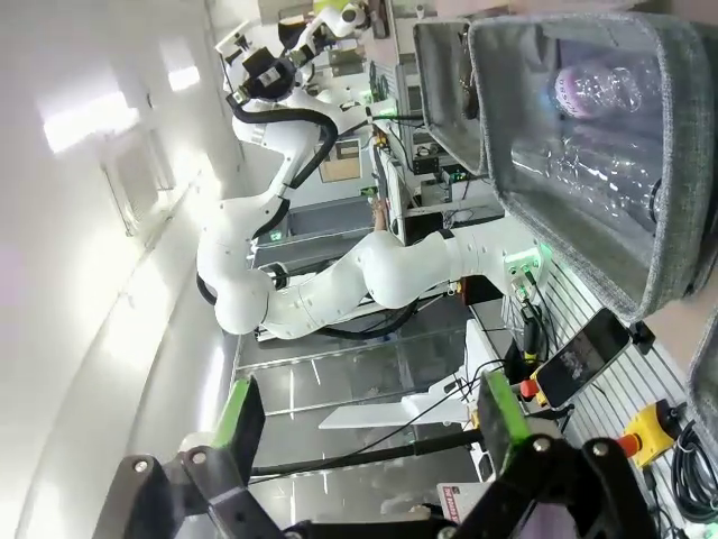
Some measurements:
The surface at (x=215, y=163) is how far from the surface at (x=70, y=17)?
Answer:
Around 8.7 feet
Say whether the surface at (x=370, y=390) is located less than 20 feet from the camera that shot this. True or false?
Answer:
True
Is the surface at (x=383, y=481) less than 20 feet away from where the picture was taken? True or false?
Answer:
True
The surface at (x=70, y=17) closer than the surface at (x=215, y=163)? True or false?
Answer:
True
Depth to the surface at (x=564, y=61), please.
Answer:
Around 1.2 feet
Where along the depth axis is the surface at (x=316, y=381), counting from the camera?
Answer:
Around 11.7 feet
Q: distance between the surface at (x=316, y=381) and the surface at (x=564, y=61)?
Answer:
Around 11.4 feet
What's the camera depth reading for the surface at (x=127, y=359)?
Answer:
Around 6.9 feet
